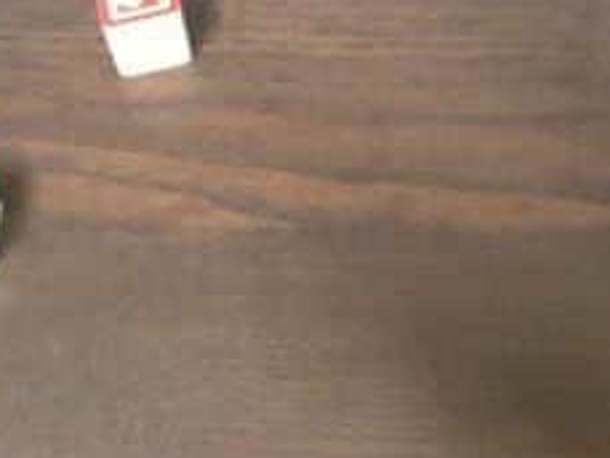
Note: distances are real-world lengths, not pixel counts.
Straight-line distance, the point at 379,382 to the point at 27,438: 0.121 m.
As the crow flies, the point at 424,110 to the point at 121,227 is 0.124 m.
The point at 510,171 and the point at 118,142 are 0.149 m apart.
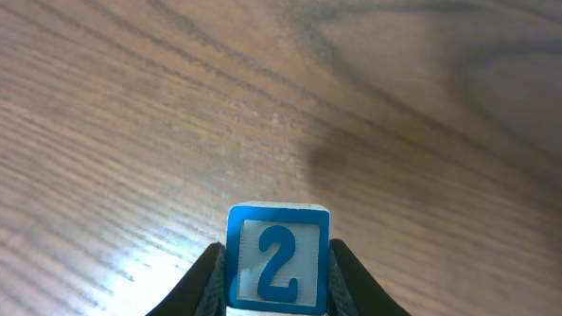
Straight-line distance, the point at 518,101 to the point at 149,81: 0.208 m.
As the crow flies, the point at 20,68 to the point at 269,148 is 0.165 m.
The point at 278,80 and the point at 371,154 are 0.067 m apart.
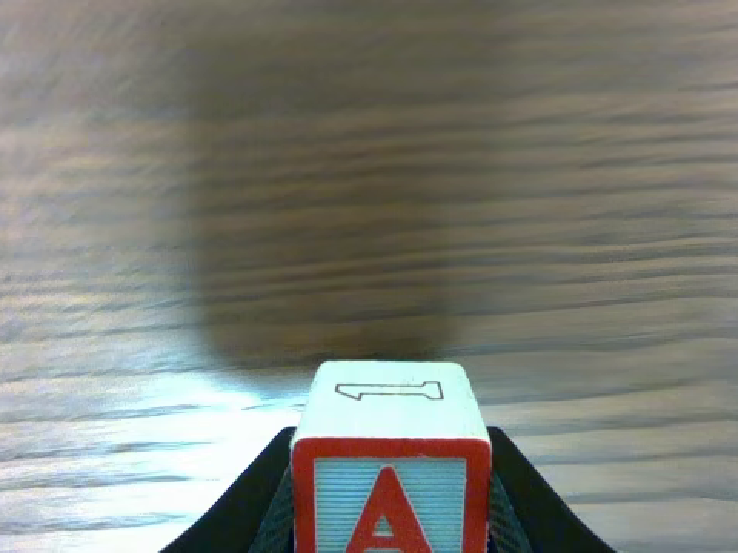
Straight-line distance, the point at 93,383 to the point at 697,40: 0.154 m.
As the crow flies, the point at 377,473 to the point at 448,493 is 0.011 m.
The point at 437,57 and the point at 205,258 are 0.065 m apart.
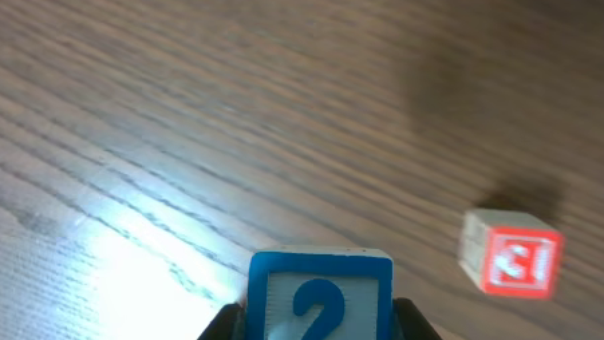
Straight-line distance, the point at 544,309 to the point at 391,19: 0.161 m.
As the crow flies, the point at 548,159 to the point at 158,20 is 0.192 m.
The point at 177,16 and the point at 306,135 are 0.080 m apart.
